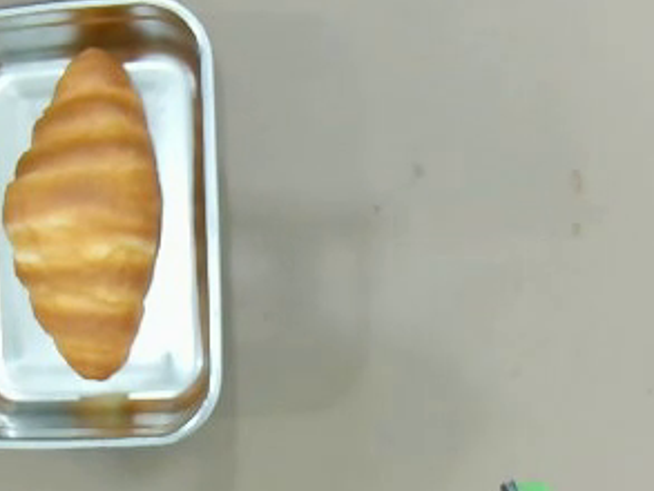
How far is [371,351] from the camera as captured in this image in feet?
1.221

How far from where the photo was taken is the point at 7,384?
0.356 meters

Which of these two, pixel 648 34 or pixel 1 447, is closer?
pixel 1 447

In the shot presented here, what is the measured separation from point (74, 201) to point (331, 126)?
0.124 meters

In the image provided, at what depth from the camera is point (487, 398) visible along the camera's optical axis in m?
0.376

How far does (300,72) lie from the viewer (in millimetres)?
374

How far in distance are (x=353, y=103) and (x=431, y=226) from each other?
6.8 centimetres

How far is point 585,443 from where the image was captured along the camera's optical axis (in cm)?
38.0

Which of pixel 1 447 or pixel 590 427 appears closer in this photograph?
pixel 1 447

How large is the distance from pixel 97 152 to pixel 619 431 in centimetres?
28.1

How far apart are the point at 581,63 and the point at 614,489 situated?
8.40 inches

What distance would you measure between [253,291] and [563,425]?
0.540 feet

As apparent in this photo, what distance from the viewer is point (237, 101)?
37.1cm

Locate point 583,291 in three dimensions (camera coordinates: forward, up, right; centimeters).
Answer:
(38.2, -2.0, 12.6)

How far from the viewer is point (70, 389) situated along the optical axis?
0.358 metres

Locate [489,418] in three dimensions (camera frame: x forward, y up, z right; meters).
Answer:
(0.376, -0.081, 0.079)

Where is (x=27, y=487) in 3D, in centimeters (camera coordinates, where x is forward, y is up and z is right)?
(35.7, -11.5, -14.3)

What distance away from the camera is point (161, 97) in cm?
36.5

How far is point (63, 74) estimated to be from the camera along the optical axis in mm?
343

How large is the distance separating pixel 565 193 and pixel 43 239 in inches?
9.53
